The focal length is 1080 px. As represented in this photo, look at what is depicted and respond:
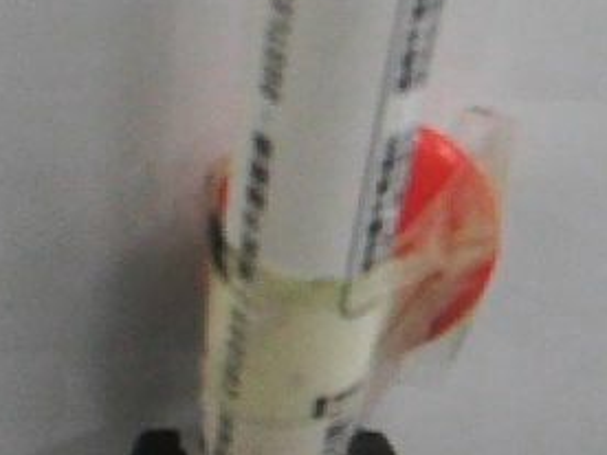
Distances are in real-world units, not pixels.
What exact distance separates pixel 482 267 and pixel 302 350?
0.06 m

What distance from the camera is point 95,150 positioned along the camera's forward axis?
0.14 metres

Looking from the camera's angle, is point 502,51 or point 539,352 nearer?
point 502,51

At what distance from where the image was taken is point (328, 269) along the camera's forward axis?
0.09 meters

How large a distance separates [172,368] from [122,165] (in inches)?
1.47

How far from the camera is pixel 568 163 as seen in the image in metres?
0.16

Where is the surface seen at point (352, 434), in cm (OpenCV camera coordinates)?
(0.5, 2.0, 10.7)

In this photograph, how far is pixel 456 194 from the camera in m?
0.13

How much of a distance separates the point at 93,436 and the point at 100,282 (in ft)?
0.09

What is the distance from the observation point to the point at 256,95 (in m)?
0.08

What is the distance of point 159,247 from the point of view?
0.516ft

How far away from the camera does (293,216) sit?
8.5 centimetres

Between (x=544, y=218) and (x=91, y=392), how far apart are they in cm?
7.3

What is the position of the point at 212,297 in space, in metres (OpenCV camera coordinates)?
(-0.008, 0.006, 0.097)

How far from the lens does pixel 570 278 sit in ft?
0.55

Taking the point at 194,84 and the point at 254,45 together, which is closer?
the point at 254,45

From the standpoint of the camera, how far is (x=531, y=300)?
6.63 inches

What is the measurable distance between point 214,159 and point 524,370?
62 millimetres

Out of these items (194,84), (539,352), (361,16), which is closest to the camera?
(361,16)

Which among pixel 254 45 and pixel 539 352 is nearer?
pixel 254 45

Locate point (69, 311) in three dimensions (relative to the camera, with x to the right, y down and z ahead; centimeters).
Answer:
(-3.4, 1.2, 15.6)

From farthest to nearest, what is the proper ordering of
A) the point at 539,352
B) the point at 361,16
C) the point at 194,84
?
the point at 539,352, the point at 194,84, the point at 361,16

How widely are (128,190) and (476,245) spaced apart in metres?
0.05
